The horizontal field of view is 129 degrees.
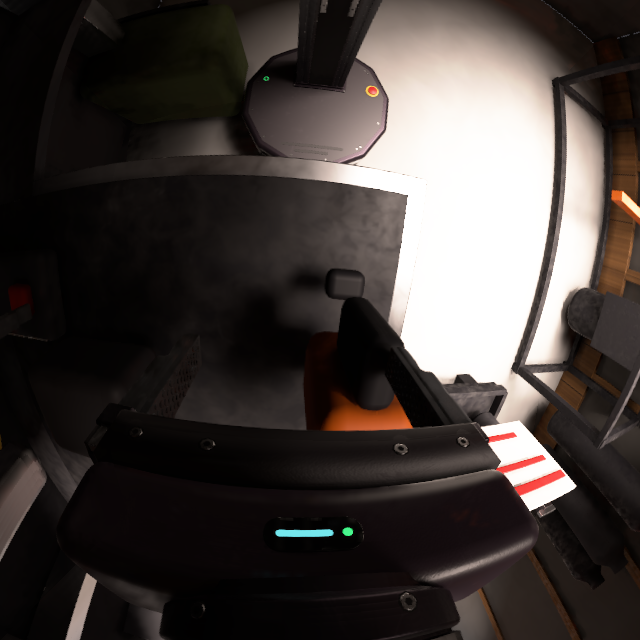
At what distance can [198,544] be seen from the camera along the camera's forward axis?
0.037 m

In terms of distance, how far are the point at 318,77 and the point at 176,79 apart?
44.5cm

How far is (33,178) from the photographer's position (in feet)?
0.910

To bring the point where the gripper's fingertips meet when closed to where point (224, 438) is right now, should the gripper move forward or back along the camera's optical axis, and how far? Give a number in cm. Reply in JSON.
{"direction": "back", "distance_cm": 9.6}

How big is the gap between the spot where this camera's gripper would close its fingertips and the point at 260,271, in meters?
0.247

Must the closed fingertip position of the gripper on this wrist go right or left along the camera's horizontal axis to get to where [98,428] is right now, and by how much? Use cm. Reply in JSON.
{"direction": "left", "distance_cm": 5.9}

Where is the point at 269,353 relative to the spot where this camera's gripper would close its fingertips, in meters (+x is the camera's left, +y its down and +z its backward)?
(0.063, 0.030, -0.265)

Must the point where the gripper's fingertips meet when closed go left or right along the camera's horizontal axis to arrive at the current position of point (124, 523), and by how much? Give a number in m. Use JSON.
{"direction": "left", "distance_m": 0.024}

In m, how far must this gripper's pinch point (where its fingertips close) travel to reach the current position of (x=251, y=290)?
0.251

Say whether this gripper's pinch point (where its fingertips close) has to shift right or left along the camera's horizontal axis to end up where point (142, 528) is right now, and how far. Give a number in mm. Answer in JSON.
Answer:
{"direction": "left", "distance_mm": 20}

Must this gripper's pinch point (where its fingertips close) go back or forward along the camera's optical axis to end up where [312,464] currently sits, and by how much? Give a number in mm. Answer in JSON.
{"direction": "back", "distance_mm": 100}

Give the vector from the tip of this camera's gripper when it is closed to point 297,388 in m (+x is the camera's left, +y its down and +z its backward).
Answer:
(0.023, 0.090, -0.292)

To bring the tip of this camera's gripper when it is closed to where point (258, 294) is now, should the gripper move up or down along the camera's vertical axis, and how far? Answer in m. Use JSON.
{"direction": "up", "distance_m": 0.057}

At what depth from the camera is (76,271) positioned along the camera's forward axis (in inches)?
13.61

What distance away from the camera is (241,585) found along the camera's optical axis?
0.030 m

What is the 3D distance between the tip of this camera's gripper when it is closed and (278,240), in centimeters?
24.7

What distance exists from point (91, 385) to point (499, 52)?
6.996 feet

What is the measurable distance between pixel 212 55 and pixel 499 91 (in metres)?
1.435

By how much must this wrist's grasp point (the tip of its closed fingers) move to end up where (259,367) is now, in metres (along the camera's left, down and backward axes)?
(0.080, 0.053, -0.272)

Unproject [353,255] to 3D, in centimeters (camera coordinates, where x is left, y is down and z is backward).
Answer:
(-4.6, -8.9, -38.6)
